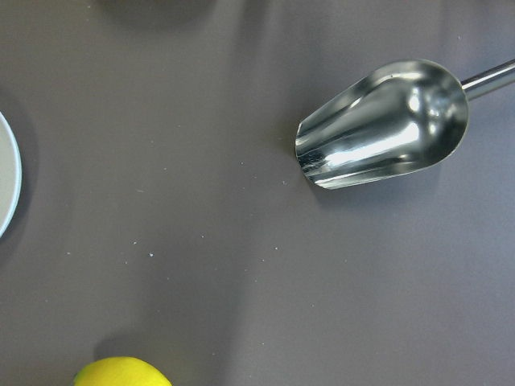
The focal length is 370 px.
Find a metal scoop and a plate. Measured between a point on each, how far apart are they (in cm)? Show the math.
Metal scoop: at (399, 121), depth ≈ 32.8 cm
Plate: at (10, 153), depth ≈ 36.1 cm
Gap in the image plane ≈ 36.6 cm
Depth gap = 36.1 − 32.8 = 3.3 cm
Total distance = √(gap in the image plane² + depth gap²) = √(36.6² + 3.3²) = 36.7 cm
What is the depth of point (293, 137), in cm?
35.6
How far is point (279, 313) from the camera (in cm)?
33.9
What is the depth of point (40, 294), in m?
0.350
